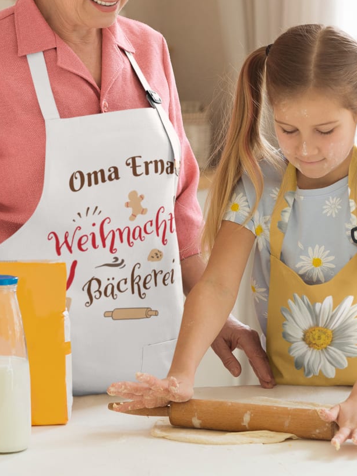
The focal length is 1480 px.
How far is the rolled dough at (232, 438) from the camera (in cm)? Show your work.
Edges: (154, 425), (296, 439)
Physical size ≈ 18.2 cm
Apparent size = √((296 - 154)² + (439 - 425)²) = 143 px
Depth = focal length · physical size / apparent size = 1480 · 18.2 / 143 = 188.4 cm
